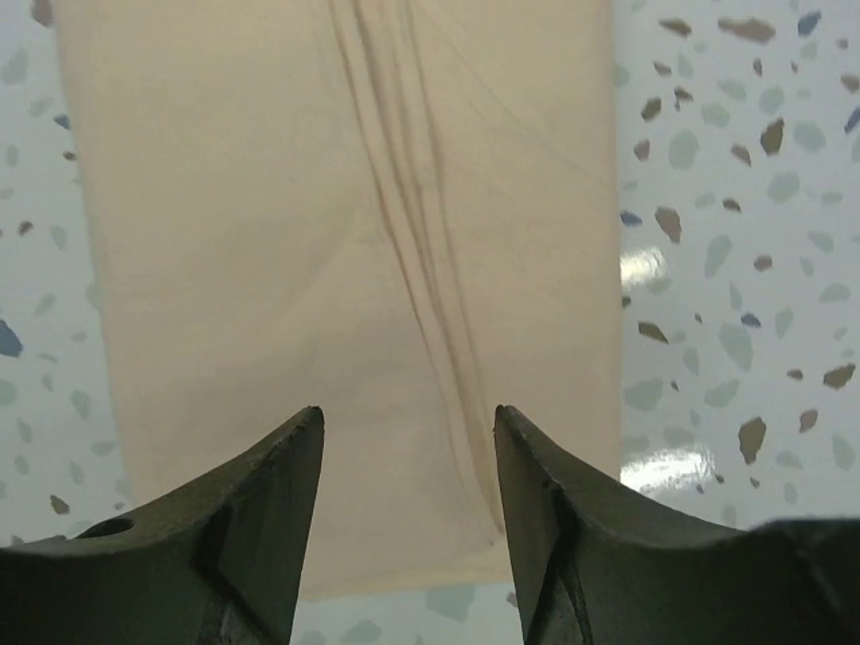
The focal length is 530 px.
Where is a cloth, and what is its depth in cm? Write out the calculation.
Pixel: (351, 198)
Endpoints: (102, 301), (618, 284)
Apparent size = sqrt((618 - 102)^2 + (301 - 284)^2) = 516 px
Physical size: about 24.5 cm
Distance = focal length * physical size / apparent size = 530 * 24.5 / 516 = 25.2 cm
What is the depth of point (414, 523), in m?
0.26
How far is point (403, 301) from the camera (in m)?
0.24
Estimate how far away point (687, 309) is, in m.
0.28
